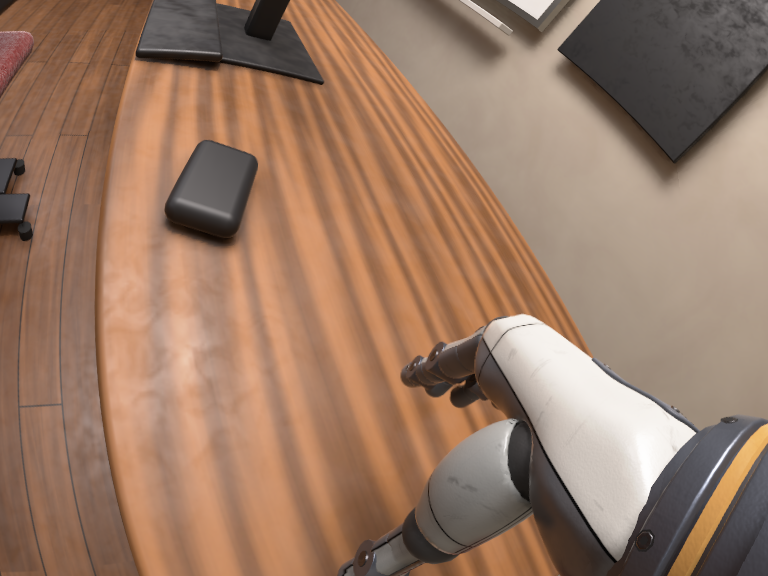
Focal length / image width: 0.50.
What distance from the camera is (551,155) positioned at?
4.108 ft

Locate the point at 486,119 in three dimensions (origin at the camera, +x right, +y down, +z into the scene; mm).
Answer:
(430, -707, 1468)

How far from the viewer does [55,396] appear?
69.4 cm

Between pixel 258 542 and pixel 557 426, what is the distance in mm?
243

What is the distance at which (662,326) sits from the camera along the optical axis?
3.171ft

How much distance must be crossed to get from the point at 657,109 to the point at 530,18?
63.4 cm

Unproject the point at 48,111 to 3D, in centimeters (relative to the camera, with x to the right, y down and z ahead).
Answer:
(-145.8, -76.7, 108.9)

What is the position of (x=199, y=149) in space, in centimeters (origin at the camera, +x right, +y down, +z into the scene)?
(-20.2, -15.2, 36.9)

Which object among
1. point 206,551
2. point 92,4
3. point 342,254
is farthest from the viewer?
point 92,4

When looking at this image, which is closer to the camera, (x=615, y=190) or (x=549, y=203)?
(x=615, y=190)

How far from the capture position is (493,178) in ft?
4.81

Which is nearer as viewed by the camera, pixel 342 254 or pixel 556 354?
pixel 556 354

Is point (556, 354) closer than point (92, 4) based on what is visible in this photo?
Yes

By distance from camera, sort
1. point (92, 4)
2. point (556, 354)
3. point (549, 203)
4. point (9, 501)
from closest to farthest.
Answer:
point (556, 354) → point (9, 501) → point (549, 203) → point (92, 4)

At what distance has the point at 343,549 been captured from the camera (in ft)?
0.81

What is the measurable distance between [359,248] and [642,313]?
3.361ft

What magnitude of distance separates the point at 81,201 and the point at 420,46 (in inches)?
68.16

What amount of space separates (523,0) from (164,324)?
5.425 ft

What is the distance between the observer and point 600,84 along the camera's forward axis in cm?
100.5

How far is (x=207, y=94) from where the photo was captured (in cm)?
47.9

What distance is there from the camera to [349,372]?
34.8cm

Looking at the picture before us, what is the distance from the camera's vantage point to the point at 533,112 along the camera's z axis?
1.29 meters

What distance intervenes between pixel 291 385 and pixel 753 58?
1375 millimetres
